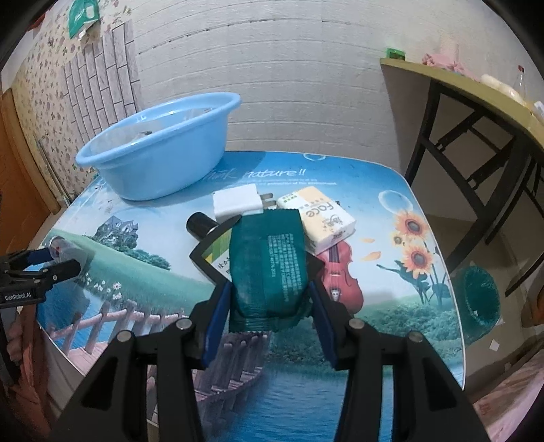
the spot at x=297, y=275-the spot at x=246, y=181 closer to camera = The spot at x=297, y=275.
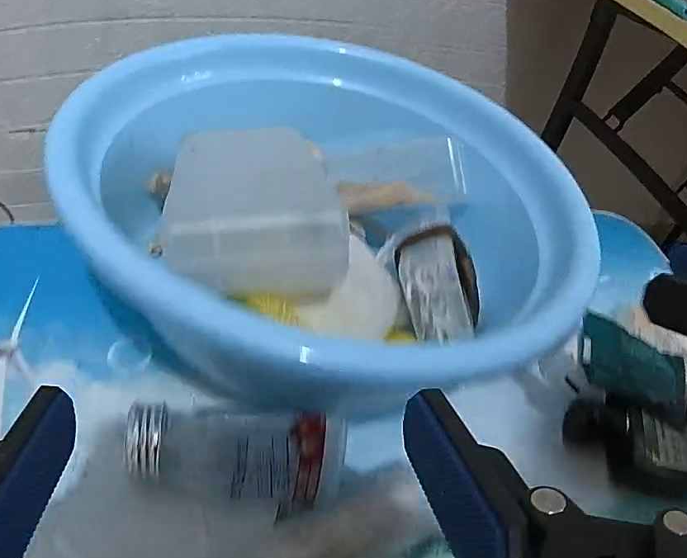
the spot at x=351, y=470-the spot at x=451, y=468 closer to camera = The spot at x=451, y=468.
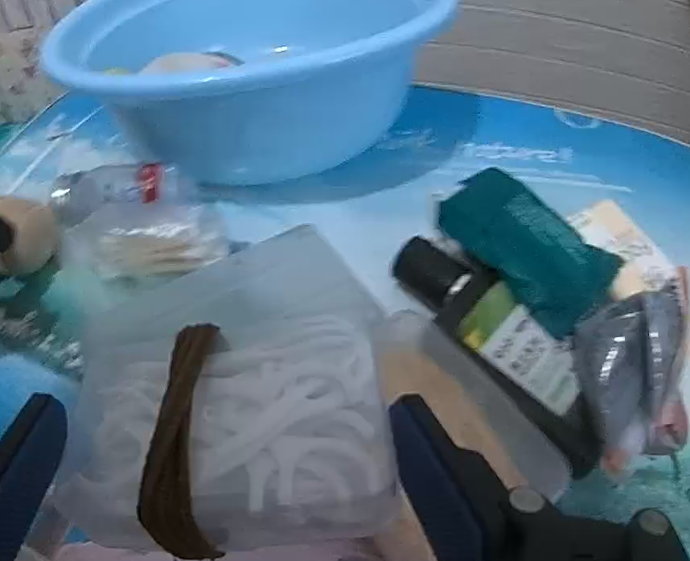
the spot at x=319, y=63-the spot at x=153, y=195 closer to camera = The spot at x=319, y=63.
